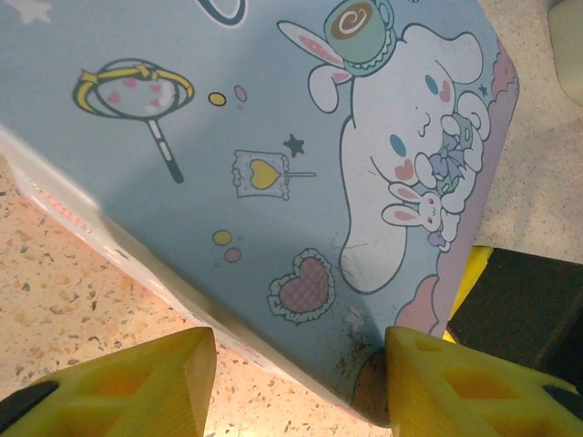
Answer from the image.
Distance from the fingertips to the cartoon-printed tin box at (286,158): 4.9 centimeters.
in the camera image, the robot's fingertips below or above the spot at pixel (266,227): Below.
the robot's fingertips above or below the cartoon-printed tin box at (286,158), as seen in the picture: Below.
